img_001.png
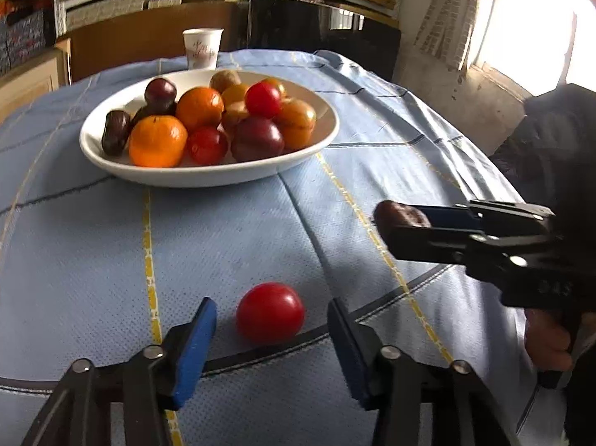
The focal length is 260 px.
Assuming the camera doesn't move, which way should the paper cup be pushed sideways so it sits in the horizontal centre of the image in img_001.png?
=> right
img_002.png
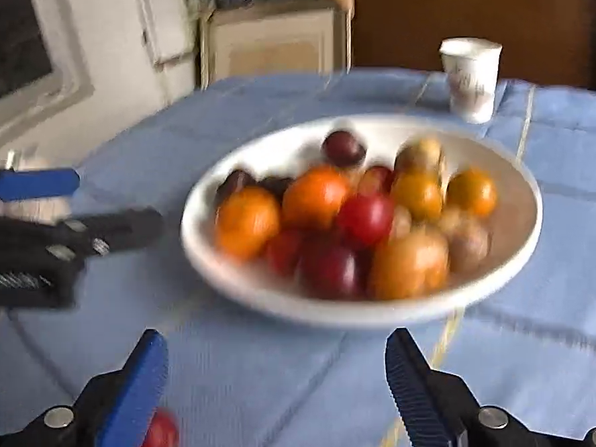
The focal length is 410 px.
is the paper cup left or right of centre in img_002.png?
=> right
